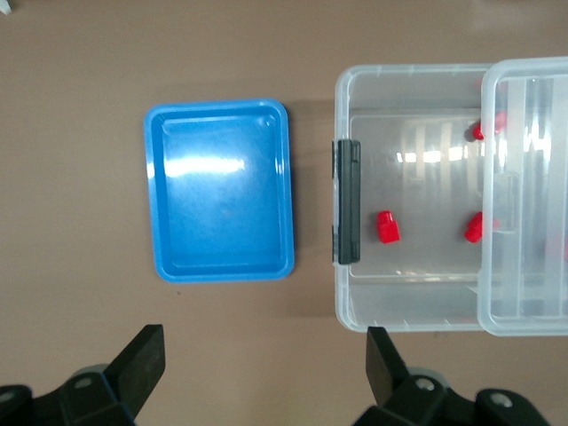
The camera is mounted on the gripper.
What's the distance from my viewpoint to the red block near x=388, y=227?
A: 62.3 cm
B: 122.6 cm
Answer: A
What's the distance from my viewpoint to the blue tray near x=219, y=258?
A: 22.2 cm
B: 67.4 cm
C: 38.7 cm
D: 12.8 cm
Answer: B
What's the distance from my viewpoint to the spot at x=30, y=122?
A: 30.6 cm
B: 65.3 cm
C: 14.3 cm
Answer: B
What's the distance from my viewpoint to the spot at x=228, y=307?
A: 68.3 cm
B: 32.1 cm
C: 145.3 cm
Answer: A
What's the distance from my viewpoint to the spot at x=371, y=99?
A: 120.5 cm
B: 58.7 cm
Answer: B
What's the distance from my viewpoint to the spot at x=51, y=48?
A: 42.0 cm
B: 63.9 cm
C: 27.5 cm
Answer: B
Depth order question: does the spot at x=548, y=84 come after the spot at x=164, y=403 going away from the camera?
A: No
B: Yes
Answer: A
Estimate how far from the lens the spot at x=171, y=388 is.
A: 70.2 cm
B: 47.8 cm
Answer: A
